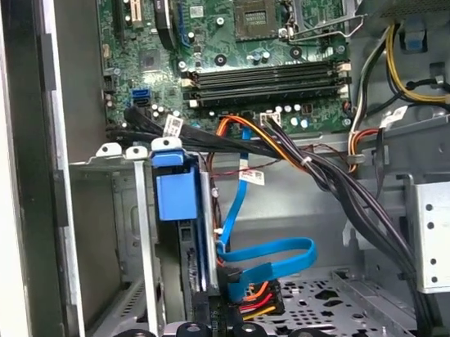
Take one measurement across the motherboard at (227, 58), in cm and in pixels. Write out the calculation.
Real span ≈ 24.6 cm
Edge pixels: (102, 58), (348, 58)
Span in pixels = 348 - 102 = 246 px
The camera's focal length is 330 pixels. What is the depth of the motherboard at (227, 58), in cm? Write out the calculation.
Depth = focal length · real span / span in pixels = 330 · 24.6 / 246 = 33.0 cm
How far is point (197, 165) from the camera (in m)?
0.20
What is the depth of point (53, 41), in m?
0.18
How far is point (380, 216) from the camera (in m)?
0.23
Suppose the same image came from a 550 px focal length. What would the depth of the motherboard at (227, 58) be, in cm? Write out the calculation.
Depth = focal length · real span / span in pixels = 550 · 24.6 / 246 = 55.0 cm
